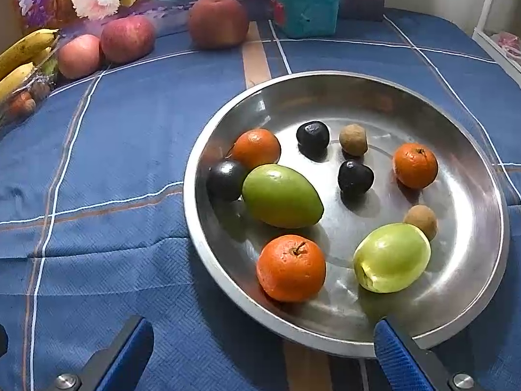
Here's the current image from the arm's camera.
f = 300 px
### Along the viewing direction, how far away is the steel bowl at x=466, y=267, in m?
0.169

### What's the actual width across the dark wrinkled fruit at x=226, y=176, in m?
0.024

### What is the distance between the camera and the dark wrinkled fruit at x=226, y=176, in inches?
7.5

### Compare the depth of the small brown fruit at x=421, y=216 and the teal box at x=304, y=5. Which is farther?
teal box

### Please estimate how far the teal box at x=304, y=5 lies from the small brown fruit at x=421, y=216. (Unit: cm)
29.2

